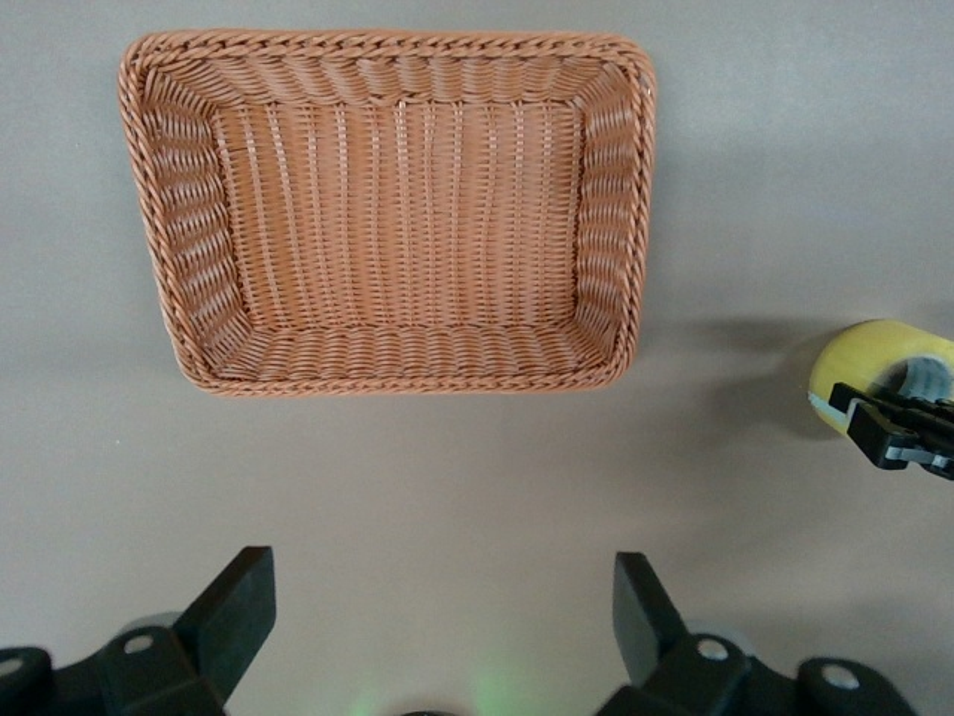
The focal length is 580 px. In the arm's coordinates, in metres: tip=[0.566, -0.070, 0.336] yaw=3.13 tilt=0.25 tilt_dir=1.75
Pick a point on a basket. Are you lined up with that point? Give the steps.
Basket: at (385, 212)
Spot straight below the gripper: (449, 309)
Offset right in the picture: about -0.047 m
Offset up in the picture: about 0.078 m
Picture right, in the arm's axes = (cos(yaw), sin(yaw)) = (cos(3.13), sin(3.13)) = (-1.000, 0.012)
Picture up, in the arm's axes = (-sin(yaw), cos(yaw)) = (-0.012, -1.000)
Move = offset right * picture right + offset up * picture up = -0.047 * (-1.000, 0.012) + 0.078 * (-0.012, -1.000) = (0.046, -0.079) m
Goal = tip + move = (0.566, -0.070) + (0.046, -0.079) = (0.612, -0.149) m
Length of the move = sqrt(0.046^2 + (-0.079)^2) = 0.091 m
Lined up (within 0.02 m)? 0.091 >= 0.02, so no
